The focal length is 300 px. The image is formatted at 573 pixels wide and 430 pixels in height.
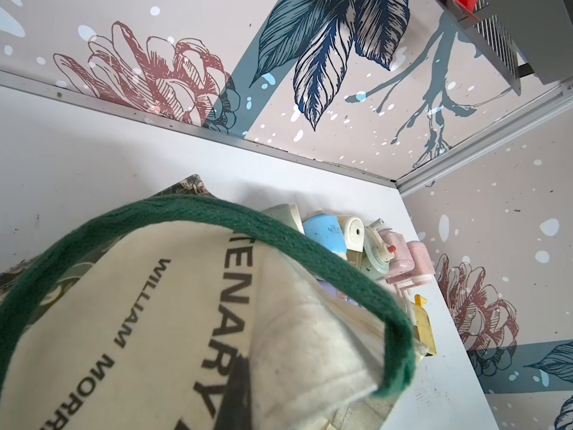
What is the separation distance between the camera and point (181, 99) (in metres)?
0.433

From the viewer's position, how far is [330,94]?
534 millimetres

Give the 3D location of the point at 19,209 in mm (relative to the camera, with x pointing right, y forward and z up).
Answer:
(-260, 258, 5)

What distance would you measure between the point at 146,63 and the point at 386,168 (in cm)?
66.0

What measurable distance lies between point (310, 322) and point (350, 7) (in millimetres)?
427

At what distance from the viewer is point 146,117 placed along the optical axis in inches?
16.20

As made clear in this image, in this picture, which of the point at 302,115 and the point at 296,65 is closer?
the point at 296,65

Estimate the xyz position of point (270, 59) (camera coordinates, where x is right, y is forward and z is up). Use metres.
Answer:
(-0.025, 0.430, 0.215)

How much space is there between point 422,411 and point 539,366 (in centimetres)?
34.4

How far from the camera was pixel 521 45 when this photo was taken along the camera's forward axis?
0.999 feet

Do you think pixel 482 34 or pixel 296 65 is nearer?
pixel 482 34

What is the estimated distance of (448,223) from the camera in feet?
2.798

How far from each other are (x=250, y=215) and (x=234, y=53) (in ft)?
1.168

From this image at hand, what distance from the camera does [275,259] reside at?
4.54 inches

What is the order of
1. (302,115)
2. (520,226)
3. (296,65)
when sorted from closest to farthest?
(296,65) → (302,115) → (520,226)

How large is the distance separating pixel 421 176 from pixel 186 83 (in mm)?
714

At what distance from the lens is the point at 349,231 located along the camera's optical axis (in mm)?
474

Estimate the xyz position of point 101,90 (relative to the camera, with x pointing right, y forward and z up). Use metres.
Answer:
(-0.256, 0.373, 0.161)

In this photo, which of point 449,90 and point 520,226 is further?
point 520,226

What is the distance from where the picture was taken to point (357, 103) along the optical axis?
22.66 inches

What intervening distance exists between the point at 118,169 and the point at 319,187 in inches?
15.20

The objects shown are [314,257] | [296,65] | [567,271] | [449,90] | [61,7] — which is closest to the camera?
[314,257]

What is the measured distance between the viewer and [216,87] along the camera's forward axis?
43.9cm
